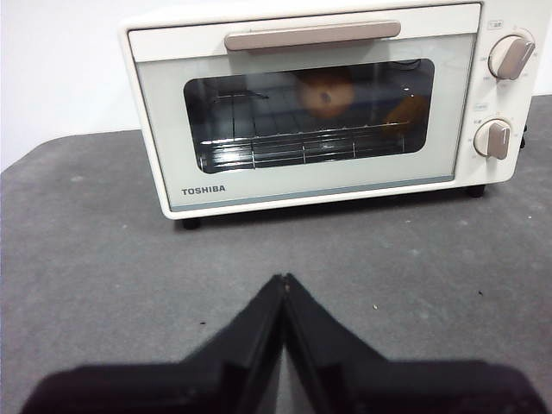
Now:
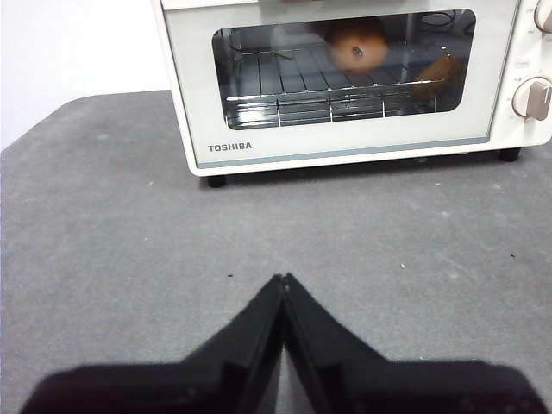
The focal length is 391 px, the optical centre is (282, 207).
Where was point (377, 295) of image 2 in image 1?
hidden
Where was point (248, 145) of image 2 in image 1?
[222, 187]
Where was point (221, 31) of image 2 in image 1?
[193, 81]
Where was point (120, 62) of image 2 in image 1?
[96, 103]
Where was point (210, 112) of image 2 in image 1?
[183, 156]
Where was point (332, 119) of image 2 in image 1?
[305, 159]
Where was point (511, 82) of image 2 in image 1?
[471, 124]
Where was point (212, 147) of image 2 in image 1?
[186, 190]
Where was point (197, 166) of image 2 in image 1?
[171, 210]
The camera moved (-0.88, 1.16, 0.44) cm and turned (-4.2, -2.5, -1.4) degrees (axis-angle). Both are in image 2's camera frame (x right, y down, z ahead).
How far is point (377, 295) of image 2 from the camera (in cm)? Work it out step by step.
Same point in image 1: hidden, so can't triangulate
Depth by eye ≈ 27.4 cm
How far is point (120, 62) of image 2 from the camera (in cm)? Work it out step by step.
Same point in image 1: (96, 103)
Lens distortion: small
Without the rotation = (96, 103) rotated by (4.2, 2.5, 1.4) degrees = (116, 70)
Shift in y = 70 - 62 = 8 px, too small to triangulate
Depth by eye ≈ 72.2 cm
